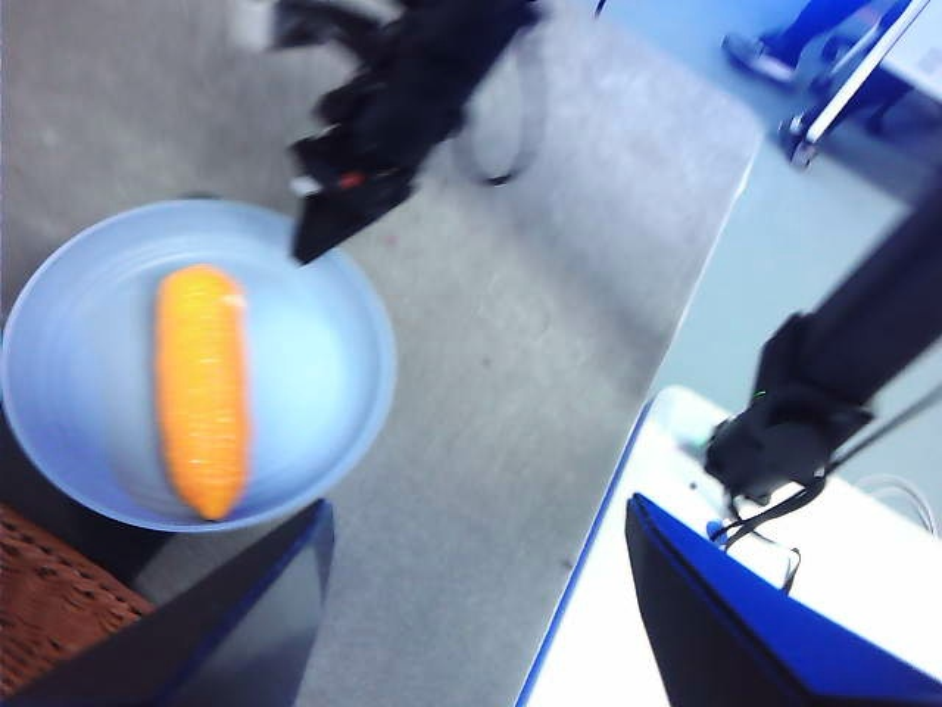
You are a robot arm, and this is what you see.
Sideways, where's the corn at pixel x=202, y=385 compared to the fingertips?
left by 0.168m

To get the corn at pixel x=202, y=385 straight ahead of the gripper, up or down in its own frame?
down

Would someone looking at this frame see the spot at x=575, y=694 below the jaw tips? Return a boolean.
true

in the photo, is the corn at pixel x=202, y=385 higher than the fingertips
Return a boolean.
true

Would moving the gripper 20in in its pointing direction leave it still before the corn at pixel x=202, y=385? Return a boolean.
false

